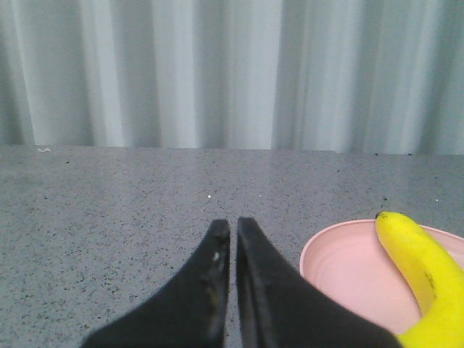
Operator: Seen in this image, does the banana at (432, 273) lie left or right of the gripper?
Robot: right
Operator: Is it necessary for the pink plate at (345, 262) to move right to become aligned with the motionless gripper? (Y/N)
Robot: N
Operator: Which way in the image should the gripper move, vertically, to back off from the banana at (432, 273)? Reply with up or down.
Robot: up
